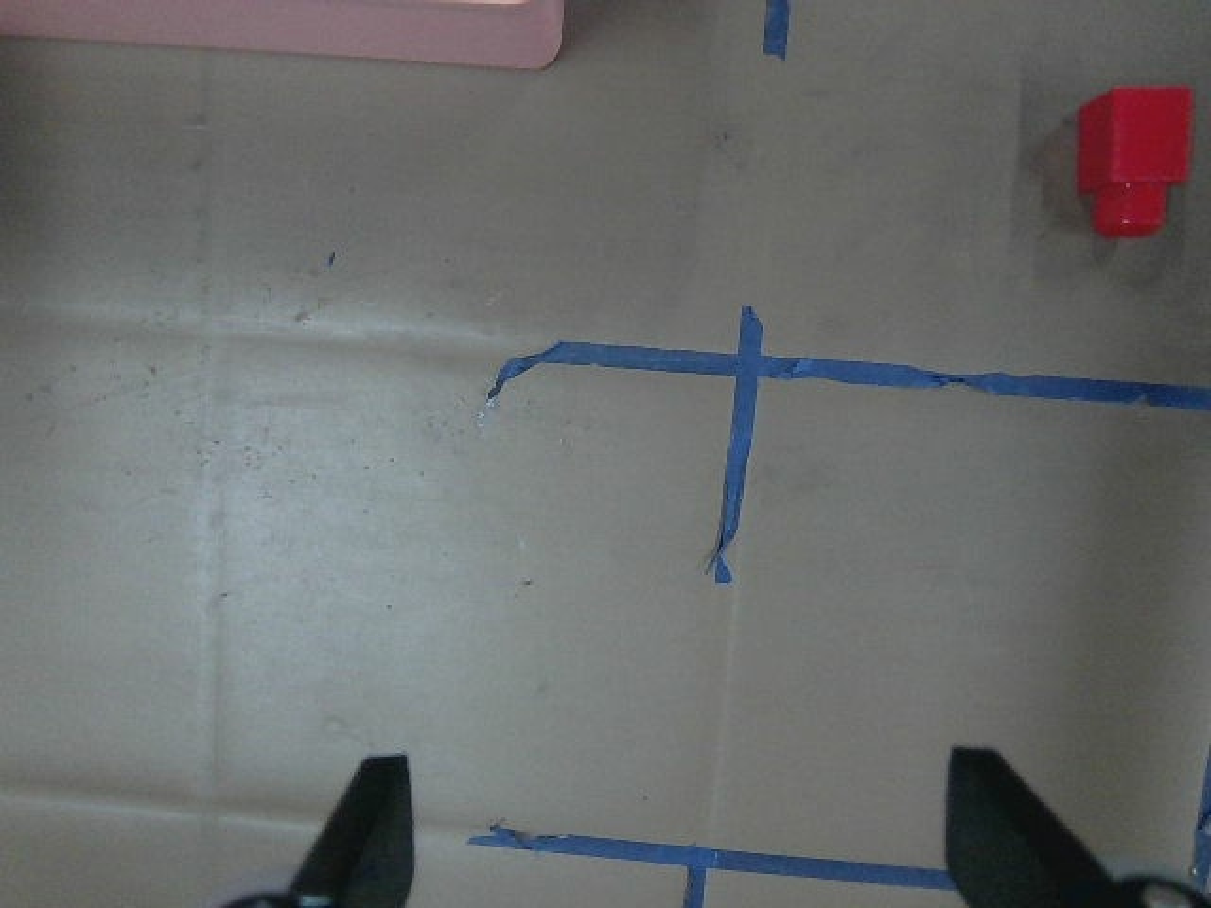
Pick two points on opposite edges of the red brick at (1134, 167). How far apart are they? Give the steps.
Physical size ≈ 5.9 cm
Opposite edges: (1134, 87), (1134, 237)
Size in pixels = 237 − 87 = 150 px
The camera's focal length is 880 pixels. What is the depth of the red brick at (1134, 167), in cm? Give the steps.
Distance from the camera = focal length × physical size ÷ size in pixels = 880 × 5.9 ÷ 150 = 34.6 cm
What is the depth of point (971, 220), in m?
0.39
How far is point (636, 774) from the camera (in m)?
0.43
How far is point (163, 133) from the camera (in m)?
0.40
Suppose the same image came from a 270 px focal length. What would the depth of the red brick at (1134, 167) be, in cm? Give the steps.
Distance from the camera = focal length × physical size ÷ size in pixels = 270 × 5.9 ÷ 150 = 10.6 cm
